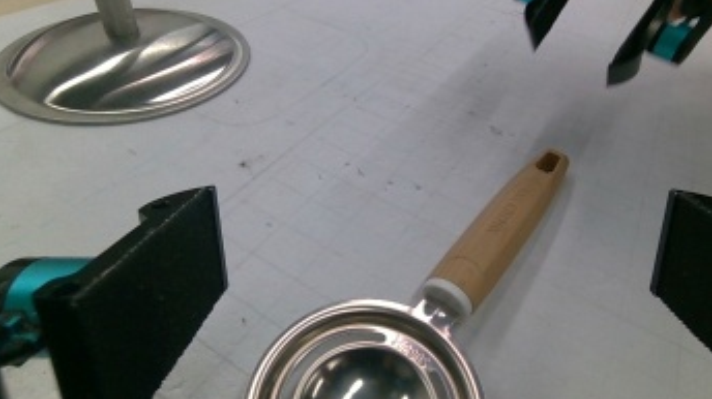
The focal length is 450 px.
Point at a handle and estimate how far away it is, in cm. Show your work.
Position in the image: (475, 265)
Opposite edges: (480, 214), (522, 245)
Size in the image = √((522 - 480)² + (245 - 214)²) = 52 px
Physical size ≈ 2.1 cm
Distance = focal length × physical size / size in the image = 450 × 2.1 / 52 = 18.2 cm
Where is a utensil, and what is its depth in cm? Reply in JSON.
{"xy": [367, 366], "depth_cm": 15.3}
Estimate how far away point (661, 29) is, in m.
0.19
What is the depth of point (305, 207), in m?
0.21
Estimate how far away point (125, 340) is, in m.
0.06
